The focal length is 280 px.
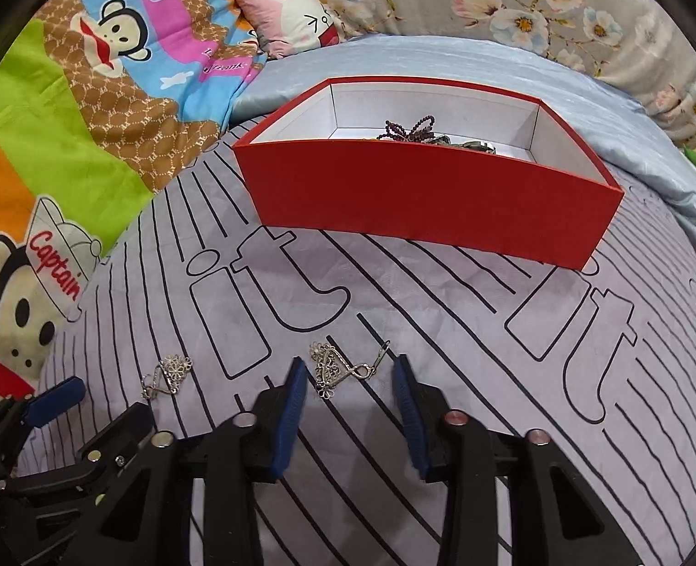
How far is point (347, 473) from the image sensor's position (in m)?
0.099

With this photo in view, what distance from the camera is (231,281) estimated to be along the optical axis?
169mm

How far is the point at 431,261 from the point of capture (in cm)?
15.9

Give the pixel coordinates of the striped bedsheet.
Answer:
[440, 335]

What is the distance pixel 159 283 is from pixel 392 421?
181mm

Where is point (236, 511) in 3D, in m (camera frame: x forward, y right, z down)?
(0.042, -0.024, 0.048)

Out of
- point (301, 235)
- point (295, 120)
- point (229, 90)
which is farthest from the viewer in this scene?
point (229, 90)

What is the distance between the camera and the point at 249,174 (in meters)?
0.160

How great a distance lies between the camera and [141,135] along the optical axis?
0.289 metres

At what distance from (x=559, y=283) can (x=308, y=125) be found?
0.239 metres

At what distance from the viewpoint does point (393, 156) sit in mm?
128

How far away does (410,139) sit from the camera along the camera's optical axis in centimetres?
24.3

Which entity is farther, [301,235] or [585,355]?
[301,235]

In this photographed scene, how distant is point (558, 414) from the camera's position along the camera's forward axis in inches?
3.82

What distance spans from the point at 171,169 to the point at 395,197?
1.233 feet

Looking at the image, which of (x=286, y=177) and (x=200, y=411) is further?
(x=286, y=177)

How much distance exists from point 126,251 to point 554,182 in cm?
32.7

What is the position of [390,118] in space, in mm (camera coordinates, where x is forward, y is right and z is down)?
(270, 45, -180)
